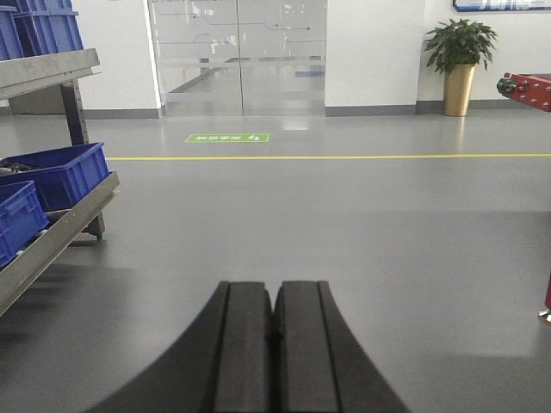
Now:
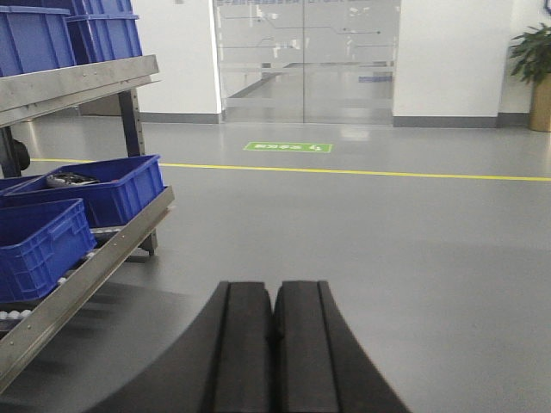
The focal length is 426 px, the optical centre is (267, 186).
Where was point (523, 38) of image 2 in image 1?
[435, 32]
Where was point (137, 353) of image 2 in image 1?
[92, 320]
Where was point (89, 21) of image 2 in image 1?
[34, 17]
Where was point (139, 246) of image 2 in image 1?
[87, 229]
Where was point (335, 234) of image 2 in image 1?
[272, 211]
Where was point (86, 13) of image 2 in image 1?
[30, 10]
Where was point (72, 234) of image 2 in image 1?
[27, 212]
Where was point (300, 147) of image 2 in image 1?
[239, 138]
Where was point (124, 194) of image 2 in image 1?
[72, 177]
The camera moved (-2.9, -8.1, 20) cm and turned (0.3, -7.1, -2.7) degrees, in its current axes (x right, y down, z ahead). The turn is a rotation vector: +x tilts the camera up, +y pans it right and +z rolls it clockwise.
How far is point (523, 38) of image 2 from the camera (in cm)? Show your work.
Match in image 1: (435, 32)
Lens distortion: small
With the camera's turn undone = (435, 32) rotated by (-0.3, 7.1, 2.7) degrees = (507, 35)
Parallax in x = 507 − 523 = -16 px
Pixels from centre = 507 − 267 = 240 px
Depth = (focal length × move right − pixels from centre × move ahead) / parallax = (426 × (-2.9) − 240 × 20) / (-16) = (-1235.4 − 4800) / (-16) = -6035.4 / (-16) = 377.2 cm
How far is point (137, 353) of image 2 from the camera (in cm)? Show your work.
Match in image 1: (92, 320)
Lens distortion: small
With the camera's turn undone = (92, 320) rotated by (-0.3, 7.1, 2.7) degrees = (145, 310)
Parallax in y = 310 − 353 = -43 px
Pixels from centre = 310 − 186 = 124 px
Depth = (focal length × move down − pixels from centre × move ahead) / parallax = (426 × (-8.1) − 124 × 20) / (-43) = (-3450.6 − 2480) / (-43) = -5930.6 / (-43) = 137.9 cm
